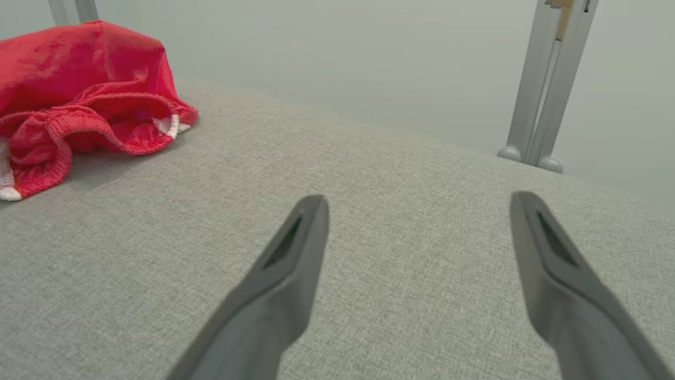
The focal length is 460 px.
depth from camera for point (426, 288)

Approximately 11.1 in.

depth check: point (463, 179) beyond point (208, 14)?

No.

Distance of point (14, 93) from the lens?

Approximately 14.2 in.

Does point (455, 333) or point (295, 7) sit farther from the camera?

Point (295, 7).

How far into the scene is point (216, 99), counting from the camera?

Approximately 21.4 in.

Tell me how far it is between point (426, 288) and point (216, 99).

Approximately 14.4 in.

